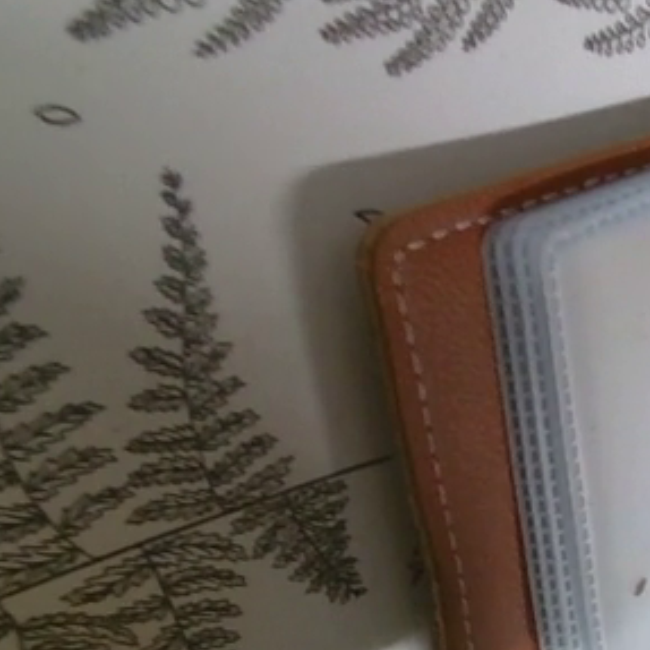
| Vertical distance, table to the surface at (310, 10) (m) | 0.000 |
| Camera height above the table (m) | 0.081 |
